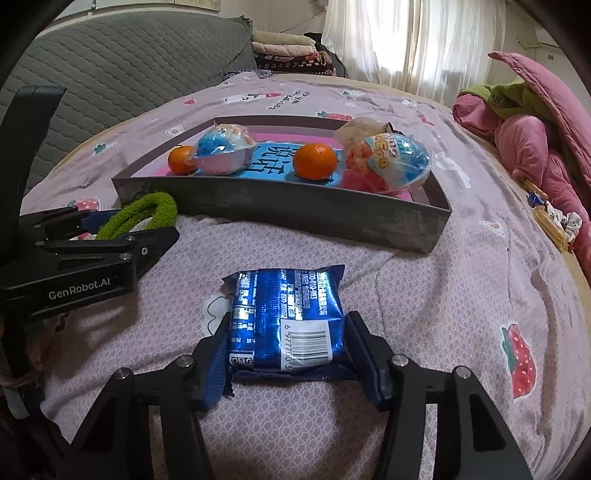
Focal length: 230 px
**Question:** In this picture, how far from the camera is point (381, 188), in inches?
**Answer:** 6.0

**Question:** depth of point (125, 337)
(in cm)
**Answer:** 10.1

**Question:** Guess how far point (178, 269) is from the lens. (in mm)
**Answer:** 137

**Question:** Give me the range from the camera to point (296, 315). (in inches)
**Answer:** 3.9

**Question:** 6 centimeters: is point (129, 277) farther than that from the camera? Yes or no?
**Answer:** Yes.

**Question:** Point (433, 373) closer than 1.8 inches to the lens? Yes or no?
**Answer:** No.

